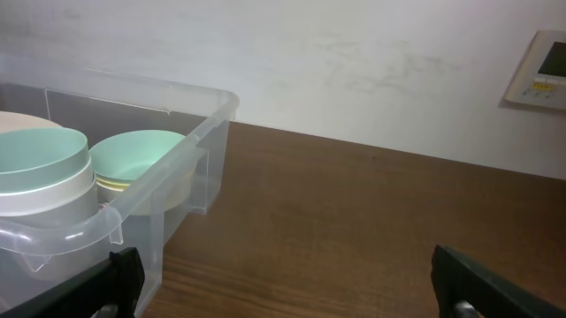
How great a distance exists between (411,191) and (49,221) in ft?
1.53

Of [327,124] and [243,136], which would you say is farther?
[327,124]

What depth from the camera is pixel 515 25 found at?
0.48 m

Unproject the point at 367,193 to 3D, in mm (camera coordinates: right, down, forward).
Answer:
(135, 56, 446)

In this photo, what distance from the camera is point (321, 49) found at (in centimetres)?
54.7

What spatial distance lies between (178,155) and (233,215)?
6.51 inches

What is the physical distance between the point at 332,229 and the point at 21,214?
305mm

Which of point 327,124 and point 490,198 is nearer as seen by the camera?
point 490,198

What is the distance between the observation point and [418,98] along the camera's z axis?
0.56 m

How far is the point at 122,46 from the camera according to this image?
60.3 centimetres

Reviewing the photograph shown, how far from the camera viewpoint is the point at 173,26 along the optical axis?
0.57m

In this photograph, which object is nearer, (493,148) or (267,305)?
(267,305)

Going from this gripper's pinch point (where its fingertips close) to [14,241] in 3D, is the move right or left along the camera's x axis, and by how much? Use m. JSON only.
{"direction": "left", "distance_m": 0.130}

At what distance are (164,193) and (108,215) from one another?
60 millimetres

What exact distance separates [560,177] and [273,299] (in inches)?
26.28

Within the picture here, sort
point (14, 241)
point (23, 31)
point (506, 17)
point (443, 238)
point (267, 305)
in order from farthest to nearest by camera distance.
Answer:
point (23, 31)
point (506, 17)
point (443, 238)
point (267, 305)
point (14, 241)

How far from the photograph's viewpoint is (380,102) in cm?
57.5

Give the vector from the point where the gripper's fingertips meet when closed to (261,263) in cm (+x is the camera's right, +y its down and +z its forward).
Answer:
(-2.0, 7.8, 21.2)

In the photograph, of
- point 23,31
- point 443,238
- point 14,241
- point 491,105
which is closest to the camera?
point 14,241

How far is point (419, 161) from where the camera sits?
57.3cm

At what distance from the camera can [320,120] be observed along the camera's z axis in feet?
2.01

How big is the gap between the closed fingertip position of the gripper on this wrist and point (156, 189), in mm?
129

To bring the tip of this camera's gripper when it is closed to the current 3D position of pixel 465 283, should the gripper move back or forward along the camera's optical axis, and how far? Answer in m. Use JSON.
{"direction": "back", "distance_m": 0.021}

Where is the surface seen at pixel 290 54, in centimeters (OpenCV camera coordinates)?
(2.0, -20.3, 56.0)

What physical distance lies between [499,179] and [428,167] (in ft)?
0.45

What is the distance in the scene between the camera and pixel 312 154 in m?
0.54

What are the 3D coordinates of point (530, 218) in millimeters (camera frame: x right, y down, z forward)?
(391, 95, 445)
